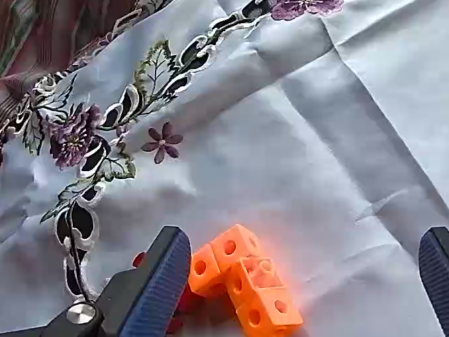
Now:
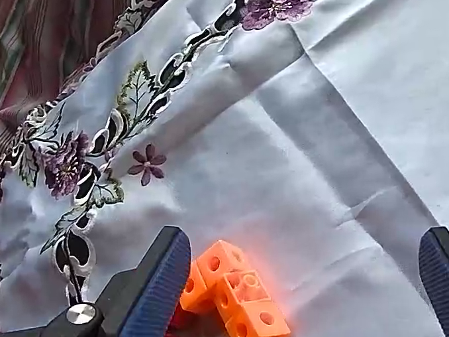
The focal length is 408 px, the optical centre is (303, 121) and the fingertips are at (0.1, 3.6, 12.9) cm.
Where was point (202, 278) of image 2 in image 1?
[215, 261]
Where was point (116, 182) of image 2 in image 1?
[128, 157]
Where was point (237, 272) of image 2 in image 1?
[253, 257]
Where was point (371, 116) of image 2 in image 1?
[399, 118]
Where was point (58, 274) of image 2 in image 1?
[58, 246]
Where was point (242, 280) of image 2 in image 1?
[258, 266]
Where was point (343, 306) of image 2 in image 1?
[356, 301]
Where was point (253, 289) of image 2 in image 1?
[268, 276]
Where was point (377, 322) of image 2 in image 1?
[389, 318]
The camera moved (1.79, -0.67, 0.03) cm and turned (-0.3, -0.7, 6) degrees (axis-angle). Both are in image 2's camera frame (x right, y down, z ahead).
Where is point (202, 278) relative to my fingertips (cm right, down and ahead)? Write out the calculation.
In image 1: (215, 261)
Lens distortion: too large to triangulate
Depth ≈ 19.6 cm
Right of the camera ≈ -5.3 cm
Down from the camera ≈ 8.1 cm
Offset = (right, down, depth) - fingertips = (-5.3, 8.1, 19.6) - (0.1, 3.6, 12.9) = (-5.4, 4.5, 6.7) cm
Is that point where the fingertips would close? no
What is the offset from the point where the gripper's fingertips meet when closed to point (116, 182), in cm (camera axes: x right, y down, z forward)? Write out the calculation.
In image 1: (128, 157)
Lens distortion: too large to triangulate
Depth ≈ 26.6 cm
Right of the camera ≈ -13.3 cm
Down from the camera ≈ 4.3 cm
Offset = (right, down, depth) - fingertips = (-13.3, 4.3, 26.6) - (0.1, 3.6, 12.9) = (-13.4, 0.7, 13.7) cm
Is that point where the fingertips would close? no
